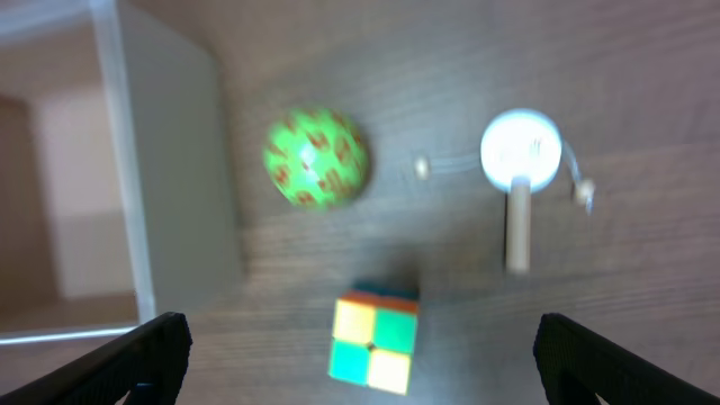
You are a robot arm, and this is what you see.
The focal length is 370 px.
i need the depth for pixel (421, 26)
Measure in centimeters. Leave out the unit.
25.9
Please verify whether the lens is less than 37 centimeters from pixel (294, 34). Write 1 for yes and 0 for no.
1
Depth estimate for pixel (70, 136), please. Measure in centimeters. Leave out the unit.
31.6
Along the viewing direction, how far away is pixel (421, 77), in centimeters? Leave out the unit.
25.9
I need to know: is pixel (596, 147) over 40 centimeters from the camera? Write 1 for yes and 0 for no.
0
